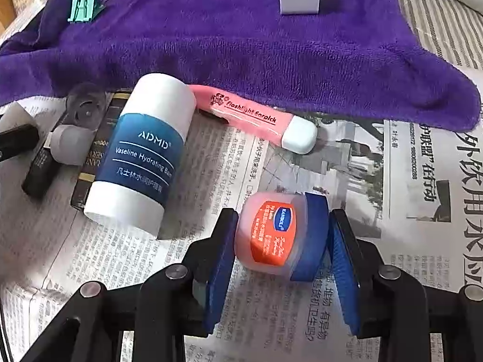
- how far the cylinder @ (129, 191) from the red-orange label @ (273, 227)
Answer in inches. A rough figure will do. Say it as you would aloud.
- Two inches.
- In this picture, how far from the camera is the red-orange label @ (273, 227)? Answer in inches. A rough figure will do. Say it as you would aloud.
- Four inches.
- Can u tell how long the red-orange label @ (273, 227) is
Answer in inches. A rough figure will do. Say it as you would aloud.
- One inch.
